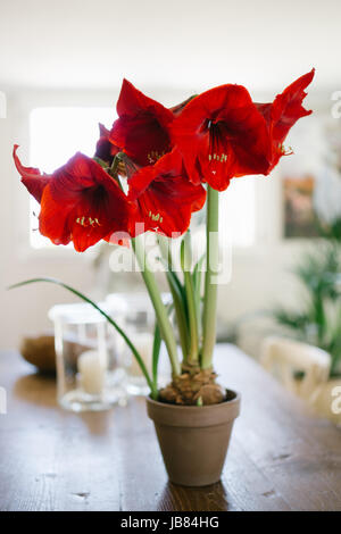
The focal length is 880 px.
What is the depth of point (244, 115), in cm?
110.0
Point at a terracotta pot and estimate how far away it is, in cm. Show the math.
Location: (194, 439)
Endpoints: (182, 484), (202, 406)
Size in pixels = sqrt((202 - 182)^2 + (484 - 406)^2) = 81 px
True size ≈ 11.7 cm
Distance = focal length * true size / size in pixels = 880 * 11.7 / 81 = 127.1 cm
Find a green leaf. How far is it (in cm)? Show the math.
Location: (101, 311)
Endpoints: (40, 277), (154, 391)
Size in pixels = sqrt((154 - 40)^2 + (391 - 277)^2) = 161 px
True size ≈ 23.7 cm
Distance = focal length * true size / size in pixels = 880 * 23.7 / 161 = 129.5 cm
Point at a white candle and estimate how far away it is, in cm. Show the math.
Location: (91, 372)
Endpoints: (88, 350), (94, 394)
Size in pixels = sqrt((94 - 88)^2 + (394 - 350)^2) = 44 px
True size ≈ 9.1 cm
Distance = focal length * true size / size in pixels = 880 * 9.1 / 44 = 182.0 cm
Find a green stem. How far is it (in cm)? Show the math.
Location: (210, 278)
Endpoints: (208, 367), (213, 190)
Size in pixels = sqrt((213 - 208)^2 + (367 - 190)^2) = 177 px
True size ≈ 25.7 cm
Distance = focal length * true size / size in pixels = 880 * 25.7 / 177 = 127.8 cm
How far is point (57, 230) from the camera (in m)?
1.13
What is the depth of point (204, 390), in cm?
127.4
